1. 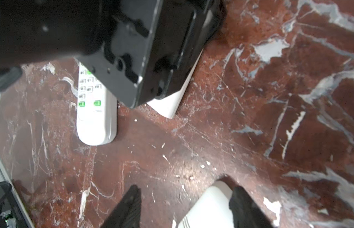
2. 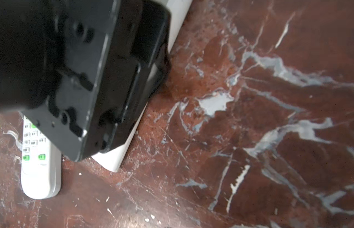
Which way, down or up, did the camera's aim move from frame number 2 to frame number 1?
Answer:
down
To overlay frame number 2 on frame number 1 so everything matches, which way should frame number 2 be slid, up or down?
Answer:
up
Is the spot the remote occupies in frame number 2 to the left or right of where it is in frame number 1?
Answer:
left
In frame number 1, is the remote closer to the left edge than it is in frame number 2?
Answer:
no
